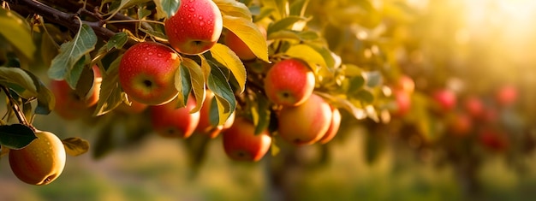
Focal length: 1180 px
Prompt: Work out how far the green leaf seen at (221, 92) is from the apple seen at (149, 73). Roughly is fine.
Response: 0.1 m

Prompt: Work out how far the spot at (139, 90) is from the spot at (276, 35). Roughly is fine.
Response: 0.3 m

Prompt: Work out how far the yellow-green leaf seen at (196, 81) is from the spot at (324, 78). Roughly is fine.
Response: 0.4 m

Prompt: Camera-to-green leaf seen at (221, 92) range? Roughly is fine.
Response: 1.4 m

Prompt: What's the camera depth reading for the yellow-green leaf seen at (196, 81)? Roughly is fine.
Response: 1.4 m

Prompt: What distance is the spot at (276, 35) from the camera at? Roughly is fine.
Response: 1.6 m

Prompt: What distance separates the apple seen at (149, 73) from the camera? Roughly is fine.
Response: 1.3 m

